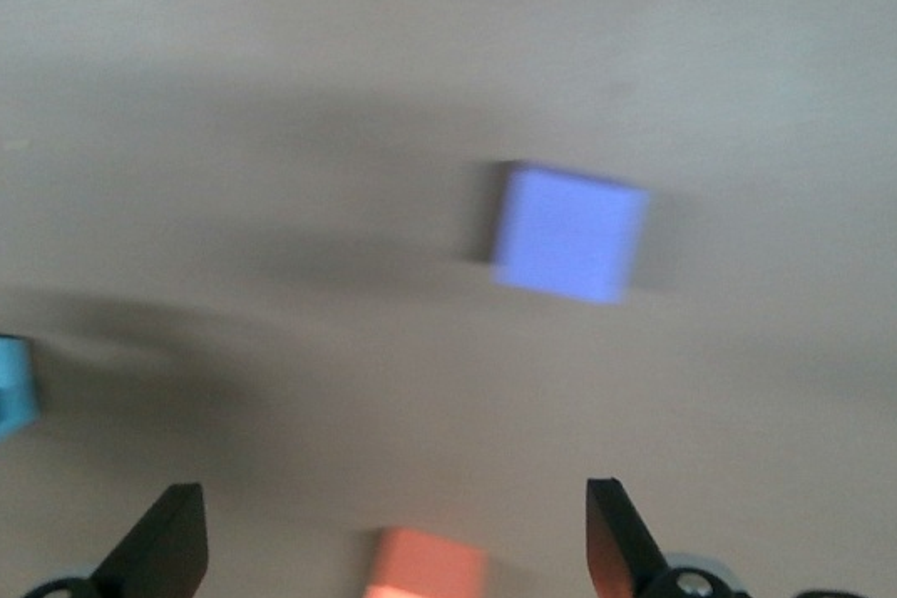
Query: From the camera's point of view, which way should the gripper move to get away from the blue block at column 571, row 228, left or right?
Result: left
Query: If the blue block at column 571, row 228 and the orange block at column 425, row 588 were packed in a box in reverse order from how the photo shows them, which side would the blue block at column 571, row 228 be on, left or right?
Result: left
